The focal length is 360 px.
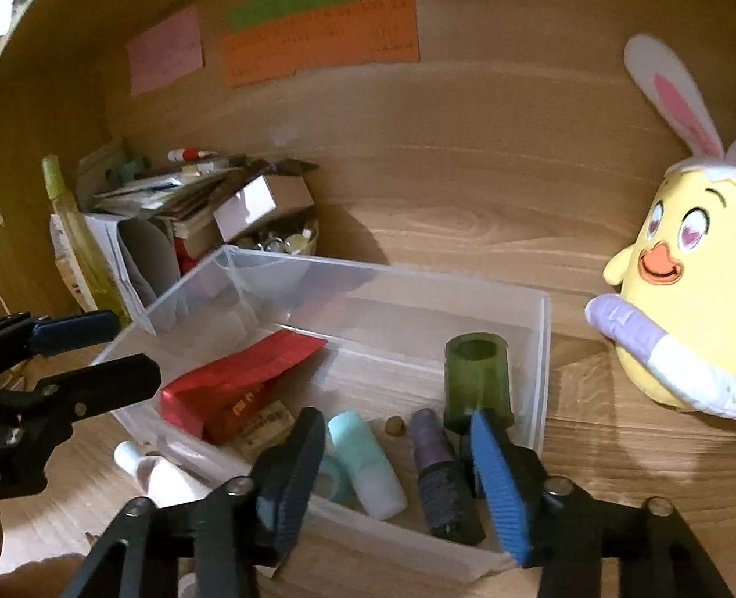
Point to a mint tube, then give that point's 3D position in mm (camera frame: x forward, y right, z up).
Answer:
(365, 466), at (182, -3, -92)

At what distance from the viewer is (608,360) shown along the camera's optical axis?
0.24 m

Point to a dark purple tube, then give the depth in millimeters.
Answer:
(443,484), 158 millimeters

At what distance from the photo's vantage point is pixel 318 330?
0.989 feet

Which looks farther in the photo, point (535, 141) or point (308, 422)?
point (535, 141)

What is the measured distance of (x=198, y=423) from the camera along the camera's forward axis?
0.19 metres

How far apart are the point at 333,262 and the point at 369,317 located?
0.165 feet

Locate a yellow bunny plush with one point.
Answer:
(710,304)

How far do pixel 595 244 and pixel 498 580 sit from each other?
0.29 metres

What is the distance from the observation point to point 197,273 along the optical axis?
26.6cm

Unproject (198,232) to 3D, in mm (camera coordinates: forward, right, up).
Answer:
(328, -170, 68)

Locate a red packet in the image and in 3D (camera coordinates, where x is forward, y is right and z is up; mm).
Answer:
(240, 379), at (230, -88, -53)

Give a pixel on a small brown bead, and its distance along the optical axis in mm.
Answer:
(395, 426), 218 mm

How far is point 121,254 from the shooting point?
0.886 ft

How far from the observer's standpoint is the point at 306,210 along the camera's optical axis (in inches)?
14.50

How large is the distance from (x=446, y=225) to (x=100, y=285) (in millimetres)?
378

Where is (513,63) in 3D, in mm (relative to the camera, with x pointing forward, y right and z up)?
(228, 112, 194)

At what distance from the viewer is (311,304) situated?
0.29 metres

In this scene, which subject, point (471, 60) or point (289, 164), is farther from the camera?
point (289, 164)

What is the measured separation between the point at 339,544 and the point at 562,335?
238 millimetres

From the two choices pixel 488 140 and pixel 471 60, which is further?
pixel 488 140

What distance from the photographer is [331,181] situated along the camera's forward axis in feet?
1.16

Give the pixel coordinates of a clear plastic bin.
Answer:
(542,350)
